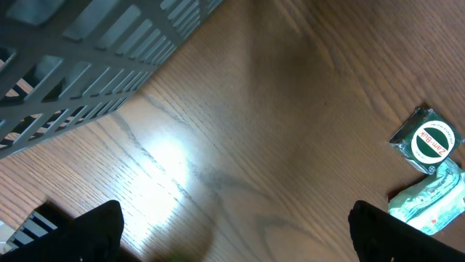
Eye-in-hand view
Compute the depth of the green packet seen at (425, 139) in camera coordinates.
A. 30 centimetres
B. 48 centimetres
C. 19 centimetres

A

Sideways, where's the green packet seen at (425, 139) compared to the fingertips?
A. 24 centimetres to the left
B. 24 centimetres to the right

B

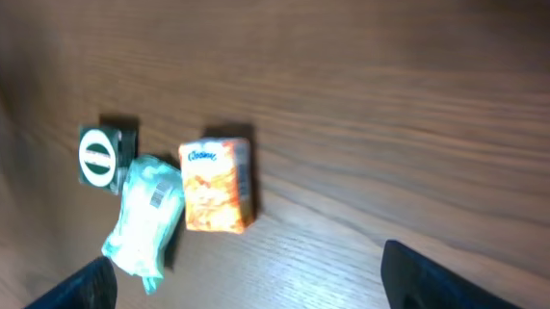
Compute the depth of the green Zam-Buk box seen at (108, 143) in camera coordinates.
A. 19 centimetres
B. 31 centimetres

B

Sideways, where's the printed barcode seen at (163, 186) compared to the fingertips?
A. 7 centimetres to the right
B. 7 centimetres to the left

B

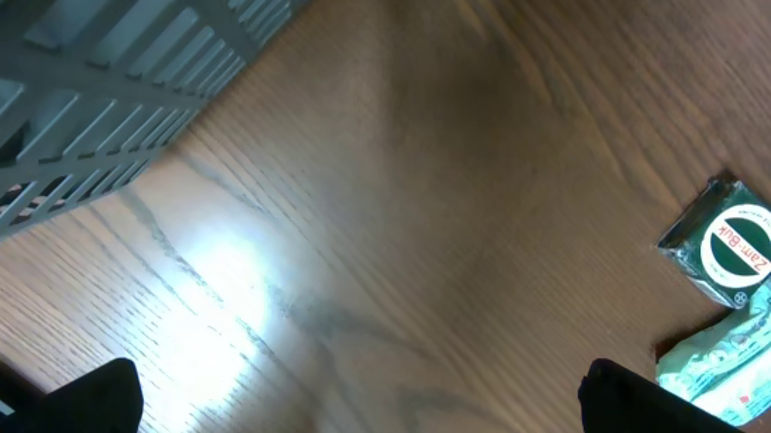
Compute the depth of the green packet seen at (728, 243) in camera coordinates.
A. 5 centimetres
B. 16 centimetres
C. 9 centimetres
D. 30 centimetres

D

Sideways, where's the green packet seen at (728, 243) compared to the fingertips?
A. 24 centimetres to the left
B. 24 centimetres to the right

B

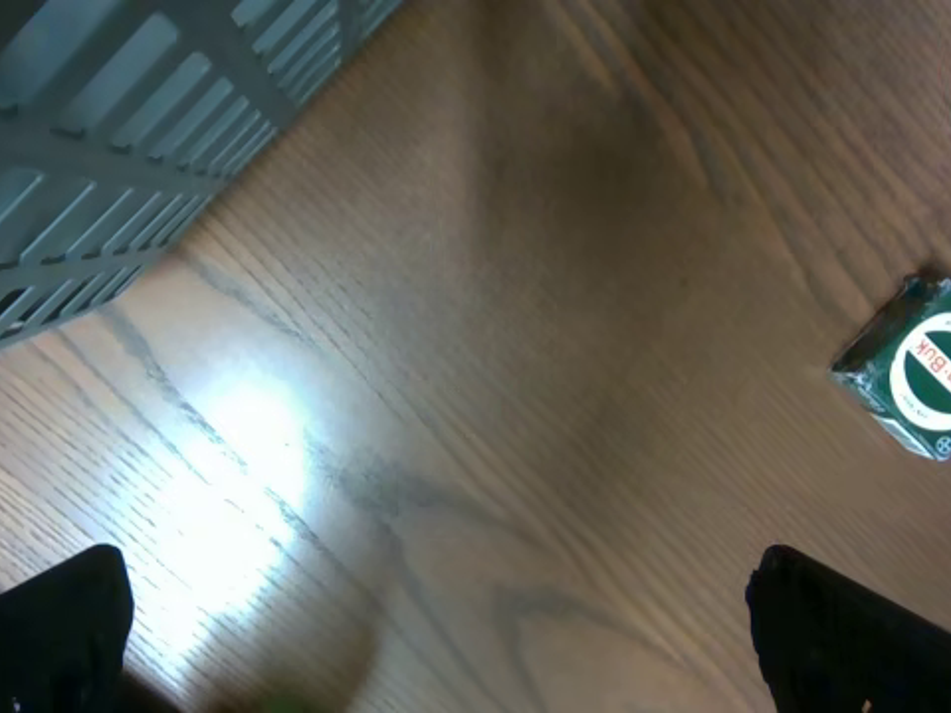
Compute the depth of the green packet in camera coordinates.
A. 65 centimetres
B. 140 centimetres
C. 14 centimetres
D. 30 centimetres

D

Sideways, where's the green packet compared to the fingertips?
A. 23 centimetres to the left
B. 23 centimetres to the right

B

